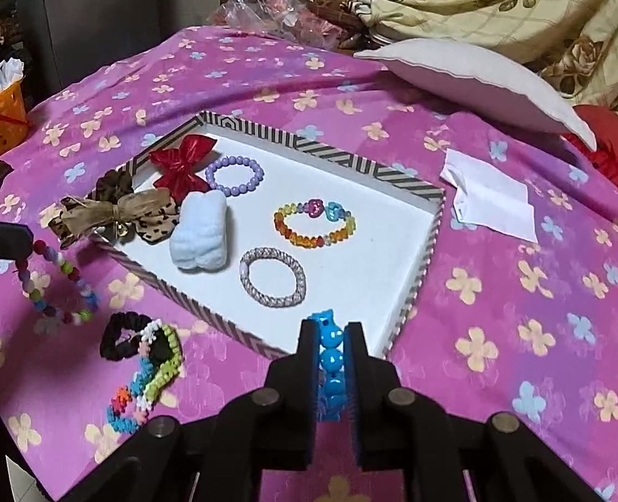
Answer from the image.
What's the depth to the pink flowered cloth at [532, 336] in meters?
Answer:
~0.261 meters
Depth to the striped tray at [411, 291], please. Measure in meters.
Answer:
~0.258 meters
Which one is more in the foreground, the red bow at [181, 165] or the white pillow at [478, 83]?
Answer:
the red bow
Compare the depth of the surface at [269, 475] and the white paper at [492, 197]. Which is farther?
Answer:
the white paper at [492, 197]
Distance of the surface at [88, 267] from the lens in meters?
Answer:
~0.290 meters
